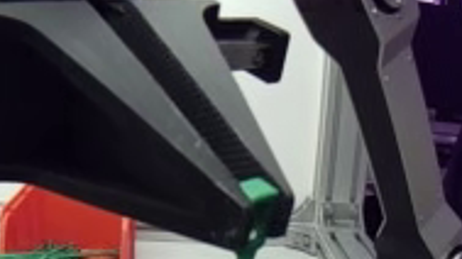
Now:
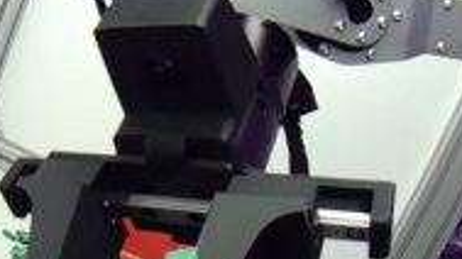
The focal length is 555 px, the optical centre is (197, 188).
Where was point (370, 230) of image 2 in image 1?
moved
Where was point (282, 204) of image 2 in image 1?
moved
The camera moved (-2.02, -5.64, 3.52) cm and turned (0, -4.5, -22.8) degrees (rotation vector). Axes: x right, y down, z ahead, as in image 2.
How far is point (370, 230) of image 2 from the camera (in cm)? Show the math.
Match in image 1: it moved, so can't triangulate
Depth: about 18.3 cm
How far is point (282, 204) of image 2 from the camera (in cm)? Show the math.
Match in image 1: it moved, so can't triangulate
Depth: about 17.5 cm
